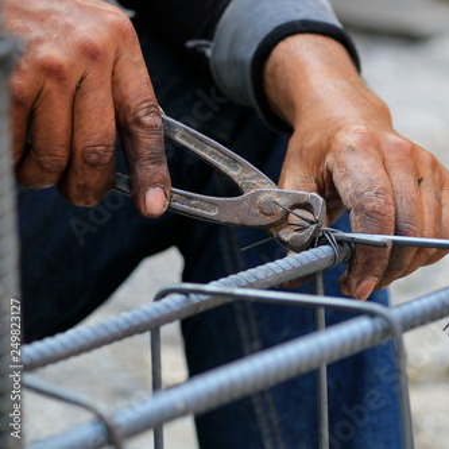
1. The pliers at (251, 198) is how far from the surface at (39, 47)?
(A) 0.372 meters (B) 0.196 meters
B
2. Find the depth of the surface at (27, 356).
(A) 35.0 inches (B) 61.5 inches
A
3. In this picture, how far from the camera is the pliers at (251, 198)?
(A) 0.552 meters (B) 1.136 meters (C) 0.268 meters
B
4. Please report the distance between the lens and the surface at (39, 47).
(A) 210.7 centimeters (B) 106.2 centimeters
B
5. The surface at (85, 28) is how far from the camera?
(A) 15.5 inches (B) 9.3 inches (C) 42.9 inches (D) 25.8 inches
C
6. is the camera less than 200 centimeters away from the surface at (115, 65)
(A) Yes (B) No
A
